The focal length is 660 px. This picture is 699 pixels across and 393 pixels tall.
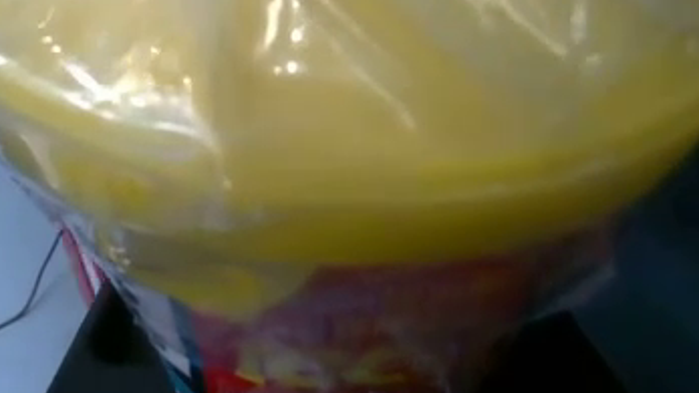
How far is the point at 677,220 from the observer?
34.9 centimetres

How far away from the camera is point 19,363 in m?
1.070

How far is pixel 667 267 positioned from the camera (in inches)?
13.86

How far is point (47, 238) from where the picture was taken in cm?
120.2

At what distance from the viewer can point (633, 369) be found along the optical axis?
1.133 ft

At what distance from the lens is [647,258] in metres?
0.356
